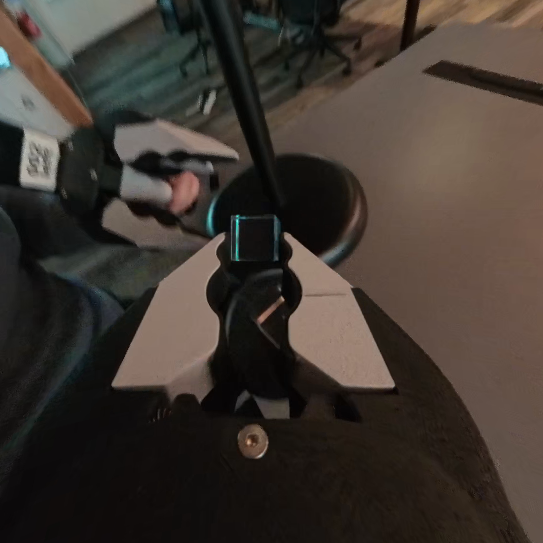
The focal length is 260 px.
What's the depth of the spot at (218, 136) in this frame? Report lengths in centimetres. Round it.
209 cm
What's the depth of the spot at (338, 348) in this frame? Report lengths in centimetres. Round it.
8 cm
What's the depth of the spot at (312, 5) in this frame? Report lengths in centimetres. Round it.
173 cm
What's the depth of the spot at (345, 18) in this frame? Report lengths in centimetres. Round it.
257 cm
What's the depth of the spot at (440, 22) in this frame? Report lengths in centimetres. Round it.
210 cm
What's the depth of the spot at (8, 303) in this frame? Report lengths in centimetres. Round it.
23 cm
